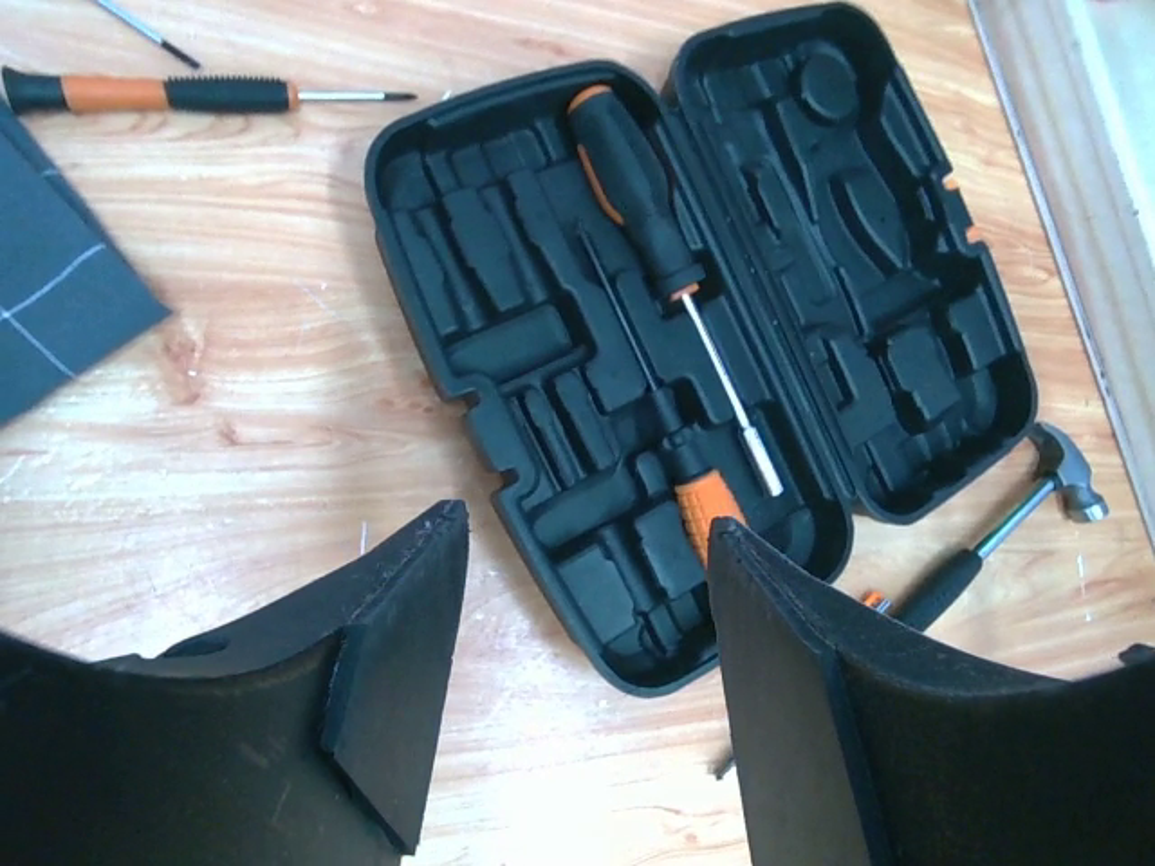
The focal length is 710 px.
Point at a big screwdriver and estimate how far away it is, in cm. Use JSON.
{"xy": [623, 166], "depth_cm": 30.1}
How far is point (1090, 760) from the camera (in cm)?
4.0
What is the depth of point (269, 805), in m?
0.064
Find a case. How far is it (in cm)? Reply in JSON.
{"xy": [856, 314], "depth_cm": 37.0}
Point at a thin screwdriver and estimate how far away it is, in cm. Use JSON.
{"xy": [82, 94], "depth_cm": 24.9}
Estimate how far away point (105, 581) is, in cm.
24.5
